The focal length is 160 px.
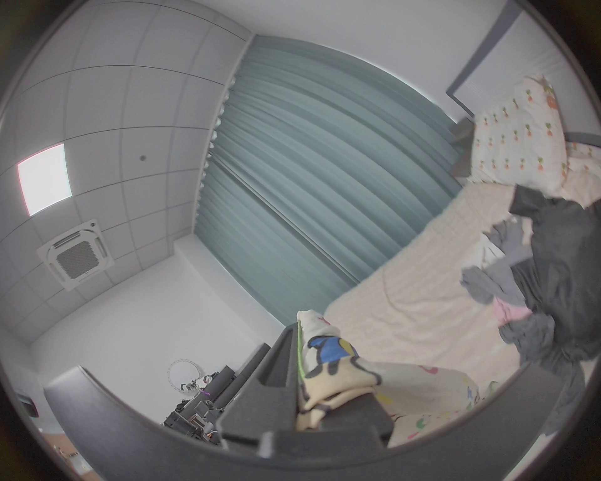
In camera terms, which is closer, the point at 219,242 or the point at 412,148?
the point at 412,148

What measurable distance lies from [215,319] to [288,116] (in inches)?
120.17

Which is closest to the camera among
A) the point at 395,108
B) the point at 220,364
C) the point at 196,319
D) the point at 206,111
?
the point at 395,108

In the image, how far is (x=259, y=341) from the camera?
2320mm

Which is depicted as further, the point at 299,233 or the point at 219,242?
the point at 219,242

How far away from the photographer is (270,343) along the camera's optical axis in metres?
2.288

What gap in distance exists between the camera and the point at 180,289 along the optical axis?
2401 millimetres

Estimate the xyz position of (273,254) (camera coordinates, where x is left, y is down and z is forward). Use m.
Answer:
(0.335, 0.169, 2.053)

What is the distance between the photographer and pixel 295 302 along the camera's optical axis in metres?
2.223

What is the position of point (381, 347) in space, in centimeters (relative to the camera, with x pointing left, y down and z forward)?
(-34.4, 44.7, 56.2)

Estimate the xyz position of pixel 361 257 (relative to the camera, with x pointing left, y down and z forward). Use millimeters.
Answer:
(-601, 160, 1524)

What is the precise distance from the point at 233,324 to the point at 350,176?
279.0 cm

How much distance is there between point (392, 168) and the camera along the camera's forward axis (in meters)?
1.125

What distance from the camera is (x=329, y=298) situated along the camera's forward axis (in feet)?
6.217

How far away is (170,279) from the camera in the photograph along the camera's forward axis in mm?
2409

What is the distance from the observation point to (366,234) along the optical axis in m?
1.422

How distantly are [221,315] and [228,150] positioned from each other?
2567 mm

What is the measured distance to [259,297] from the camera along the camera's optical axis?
256.3 centimetres

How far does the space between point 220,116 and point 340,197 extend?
186.3 cm

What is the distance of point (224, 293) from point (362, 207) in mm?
2412

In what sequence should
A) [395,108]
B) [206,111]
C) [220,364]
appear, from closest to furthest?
1. [395,108]
2. [206,111]
3. [220,364]

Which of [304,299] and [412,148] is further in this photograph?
[304,299]

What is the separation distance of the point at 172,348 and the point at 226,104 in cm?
347.3
